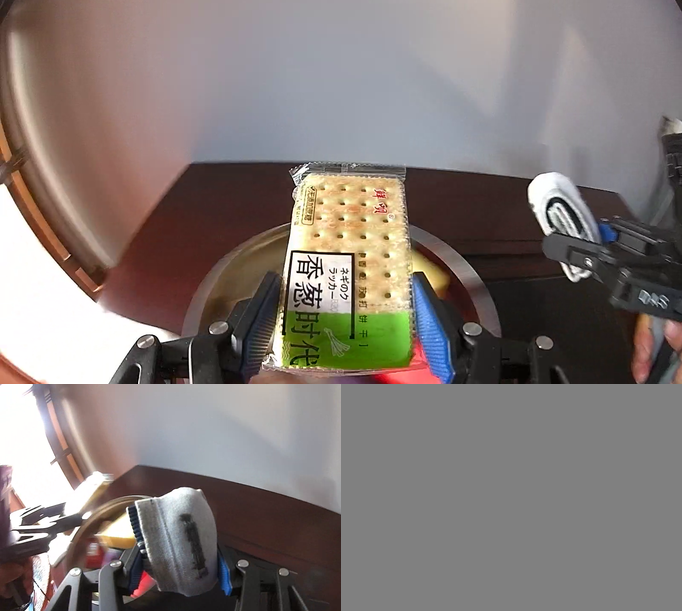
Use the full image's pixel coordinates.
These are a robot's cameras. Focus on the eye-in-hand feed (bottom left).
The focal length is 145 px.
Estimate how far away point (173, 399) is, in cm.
35.6
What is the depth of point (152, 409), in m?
0.43
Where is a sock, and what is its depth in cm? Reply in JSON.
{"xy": [180, 539], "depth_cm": 8.5}
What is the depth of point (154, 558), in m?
0.09
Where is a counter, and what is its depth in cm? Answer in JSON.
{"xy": [288, 527], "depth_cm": 25.6}
